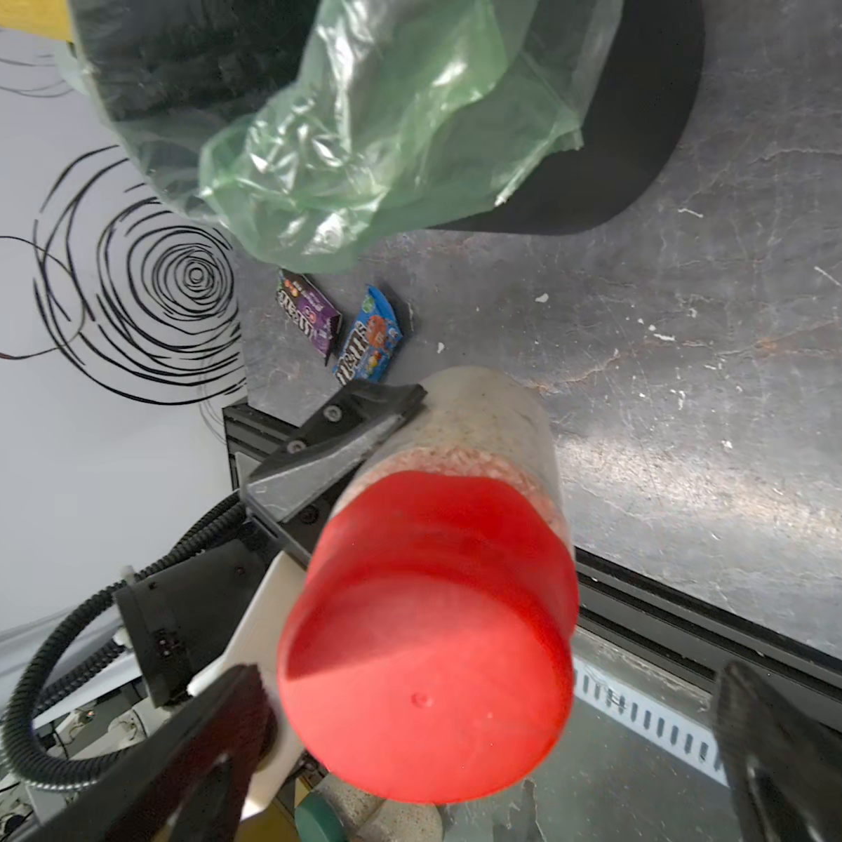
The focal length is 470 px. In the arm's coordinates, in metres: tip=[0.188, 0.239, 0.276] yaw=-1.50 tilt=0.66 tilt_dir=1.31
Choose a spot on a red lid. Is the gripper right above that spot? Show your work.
Red lid: at (427, 655)
Going straight down, the gripper lands at: (493, 687)
Offset right in the picture ≈ -0.009 m
Offset up in the picture ≈ 0.009 m
Picture right, in the arm's axes = (cos(yaw), sin(yaw)) = (cos(-1.50), sin(-1.50)) = (0.071, -0.997)
Picture up, in the arm's axes = (-sin(yaw), cos(yaw)) = (0.997, 0.071)
Move = offset right × picture right + offset up × picture up = -0.009 × (0.071, -0.997) + 0.009 × (0.997, 0.071) = (0.008, 0.010) m
Target = tip + move = (0.188, 0.239) + (0.008, 0.010) = (0.196, 0.249) m
Distance to move = √(0.008² + 0.010²) = 0.013 m
Lined up (within 0.02 m)? 0.013 < 0.02, so yes
